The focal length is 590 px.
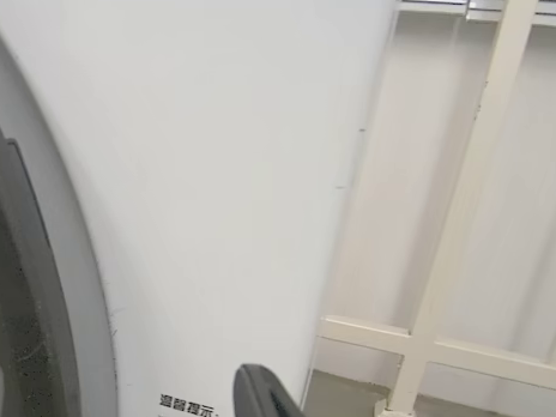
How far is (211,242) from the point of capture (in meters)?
0.198

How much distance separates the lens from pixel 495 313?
116.0 centimetres

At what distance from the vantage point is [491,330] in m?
1.166

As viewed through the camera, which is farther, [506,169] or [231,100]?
[506,169]

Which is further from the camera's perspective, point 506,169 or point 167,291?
point 506,169

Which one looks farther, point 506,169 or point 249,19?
point 506,169

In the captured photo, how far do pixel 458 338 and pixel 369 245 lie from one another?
0.232 metres

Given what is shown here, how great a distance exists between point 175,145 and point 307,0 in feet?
0.182

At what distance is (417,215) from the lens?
1.128 metres

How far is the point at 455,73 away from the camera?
1.083m

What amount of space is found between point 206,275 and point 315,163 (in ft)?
0.162

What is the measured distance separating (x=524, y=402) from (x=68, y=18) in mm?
1201

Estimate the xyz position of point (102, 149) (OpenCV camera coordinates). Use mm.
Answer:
(-58, -21, 196)

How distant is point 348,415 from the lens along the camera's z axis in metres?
1.067

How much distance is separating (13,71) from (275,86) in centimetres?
8.8

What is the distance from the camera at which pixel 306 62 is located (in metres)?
0.186

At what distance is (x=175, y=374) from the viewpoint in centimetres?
20.8

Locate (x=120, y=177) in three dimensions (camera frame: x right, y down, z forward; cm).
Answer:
(-5.3, -1.1, 19.8)

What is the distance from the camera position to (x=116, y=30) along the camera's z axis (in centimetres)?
18.9

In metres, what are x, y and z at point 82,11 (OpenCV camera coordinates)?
(-0.062, -0.065, 0.189)

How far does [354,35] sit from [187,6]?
49 millimetres
